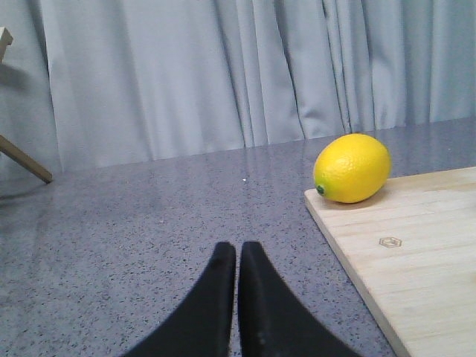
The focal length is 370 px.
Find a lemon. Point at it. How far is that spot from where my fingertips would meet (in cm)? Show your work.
Where the fingertips would meet: pixel (237, 267), depth ~ 11.6 cm
Lemon: pixel (352, 166), depth ~ 35.1 cm
Forward = object depth - fingertip depth = 35.1 - 11.6 = 23.5 cm
Right of the fingertips ~ 11.0 cm
Down from the fingertips ~ -3.0 cm
Distance = sqrt(forward**2 + right**2 + down**2) = sqrt(23.5**2 + 11.0**2 + (-3.0)**2) = 26.1 cm
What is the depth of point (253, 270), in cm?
9.3
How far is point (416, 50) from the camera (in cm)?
71.7
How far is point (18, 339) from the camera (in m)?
0.27
